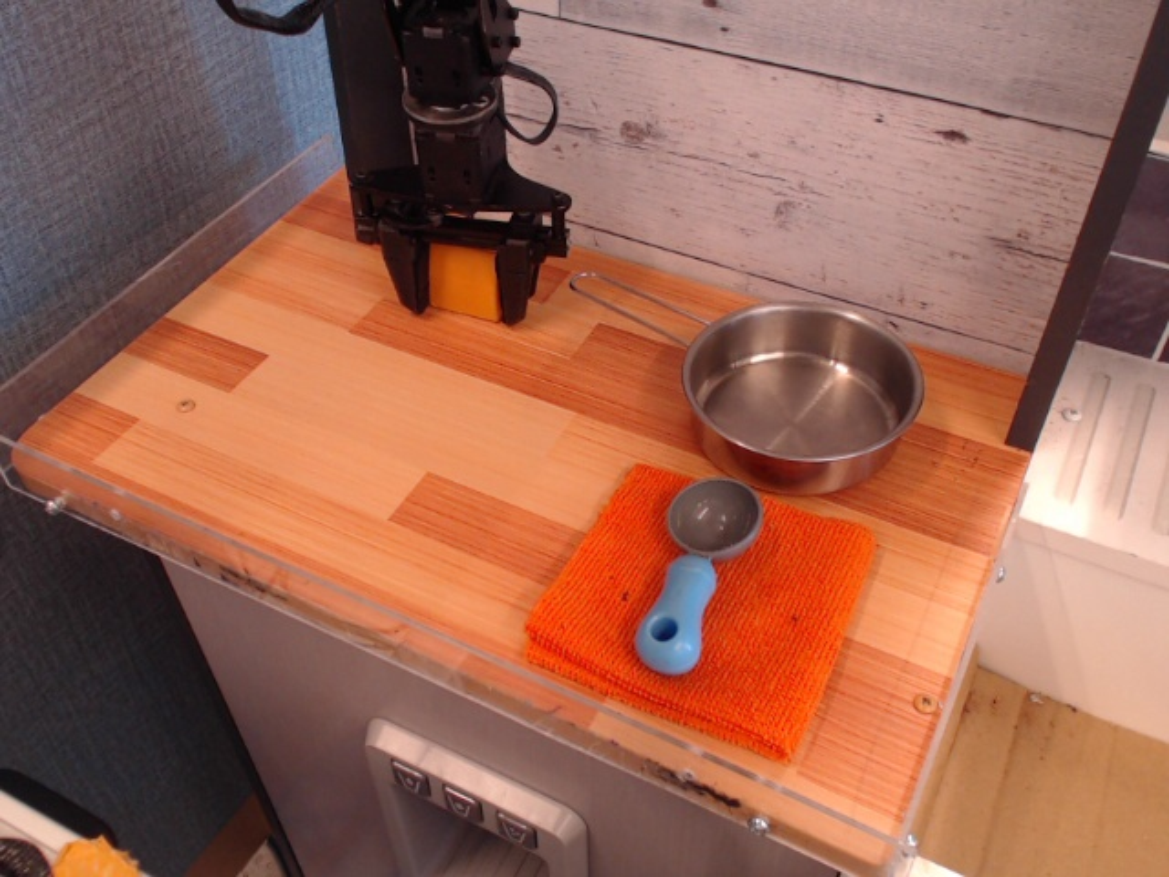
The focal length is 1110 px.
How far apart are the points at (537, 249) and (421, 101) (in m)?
0.086
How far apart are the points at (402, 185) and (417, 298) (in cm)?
6.0
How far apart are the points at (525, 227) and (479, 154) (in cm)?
4.2
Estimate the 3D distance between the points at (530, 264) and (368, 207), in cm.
8.2
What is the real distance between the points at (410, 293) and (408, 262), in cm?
1.9
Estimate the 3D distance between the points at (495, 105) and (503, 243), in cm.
6.3
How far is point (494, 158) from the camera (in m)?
0.505
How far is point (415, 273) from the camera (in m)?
0.535
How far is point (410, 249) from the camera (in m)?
0.522
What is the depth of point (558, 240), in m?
0.509
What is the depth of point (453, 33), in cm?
44.2
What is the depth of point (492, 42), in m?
0.445
